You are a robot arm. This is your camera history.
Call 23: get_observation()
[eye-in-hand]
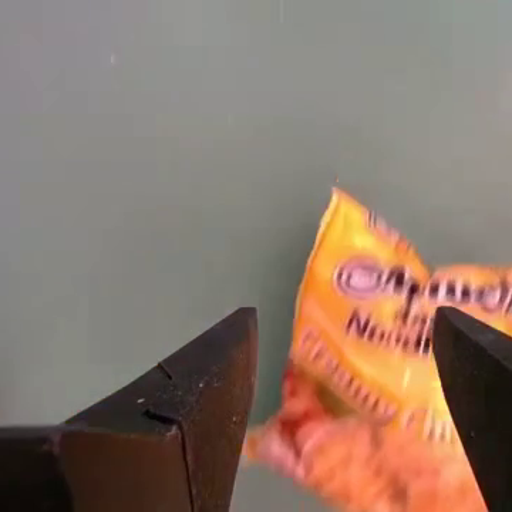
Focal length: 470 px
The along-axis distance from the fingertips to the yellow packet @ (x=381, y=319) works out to 5.8 centimetres.
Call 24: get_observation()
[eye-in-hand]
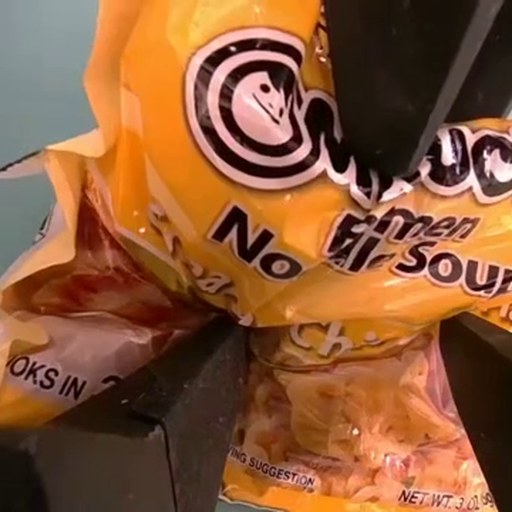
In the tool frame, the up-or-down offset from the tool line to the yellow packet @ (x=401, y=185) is 3.9 centimetres up.
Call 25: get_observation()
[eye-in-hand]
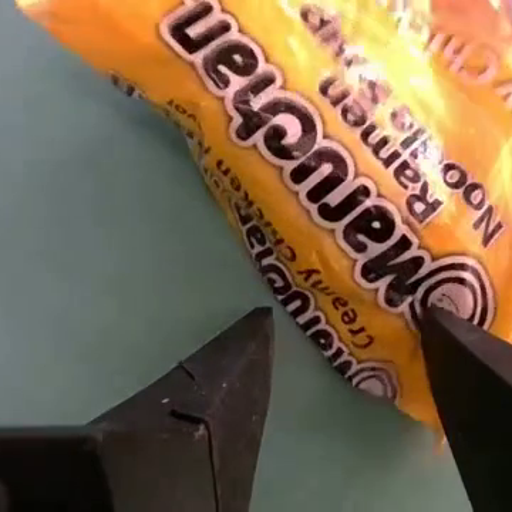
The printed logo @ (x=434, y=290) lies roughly 2.0 centimetres from the fingertips.
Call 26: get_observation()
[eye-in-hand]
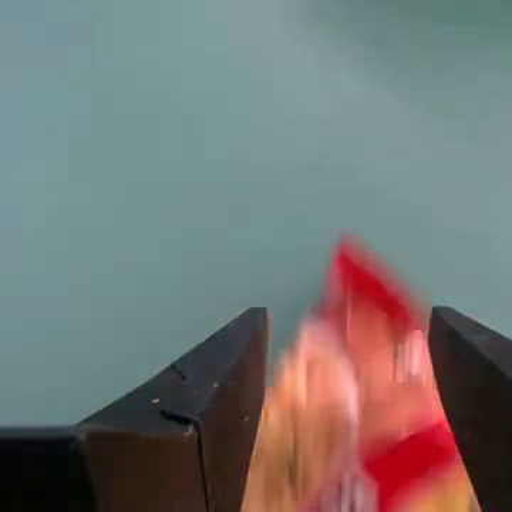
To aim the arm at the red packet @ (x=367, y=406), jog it 0.5 centimetres to the right and 3.8 centimetres down.
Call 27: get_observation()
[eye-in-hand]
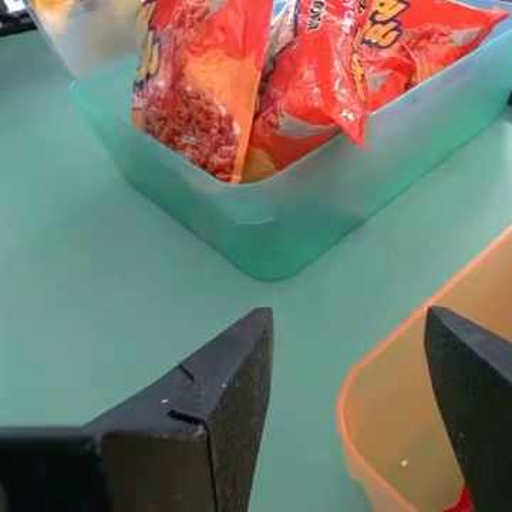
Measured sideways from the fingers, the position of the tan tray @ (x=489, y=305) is 5.5 centimetres to the right.
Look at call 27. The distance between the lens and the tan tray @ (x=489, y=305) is 17.5 centimetres.
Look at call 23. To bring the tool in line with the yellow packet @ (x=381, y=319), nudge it right.
